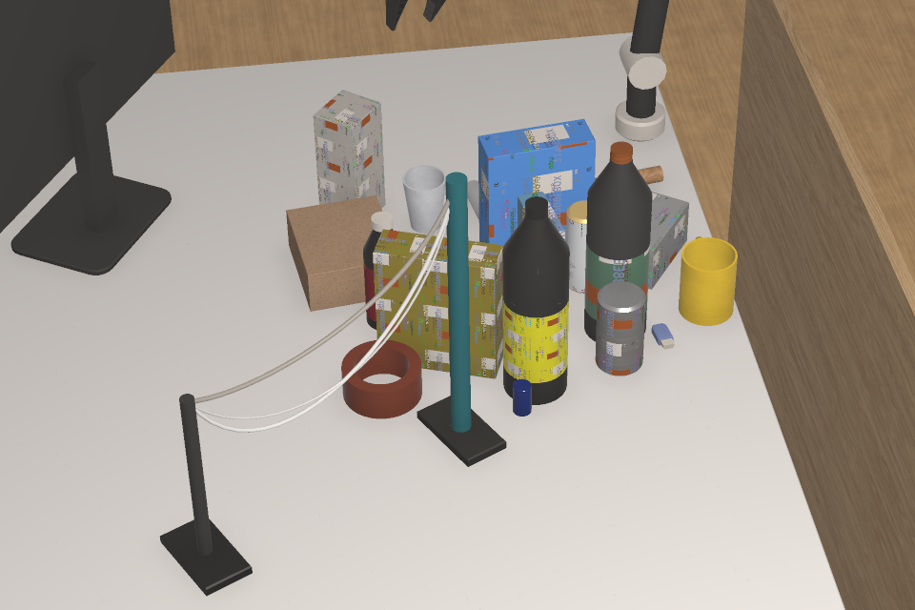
1. Find the depth of point <718, 223>. A rough figure will do. Write numbers in words.
four hundred fifty-seven centimetres
2. What depth does the camera see the bottle @ <617, 231> at? A rough figure will do. Write numbers in words.
three hundred eight centimetres
3. How far back from the lens is point <523, 555>? A rough figure will do. Write numbers in words.
two hundred ninety centimetres
4. Check: the mug @ <707, 281> nearer than 140 centimetres to camera? Yes or no?
no
5. For this image, determine the depth of the box @ <532, 171>. A rough figure will do. Write numbers in words.
three hundred twenty-four centimetres
6. Point <441, 236> is how far from the camera? A rough figure will do. Write numbers in words.
two hundred eighty-four centimetres
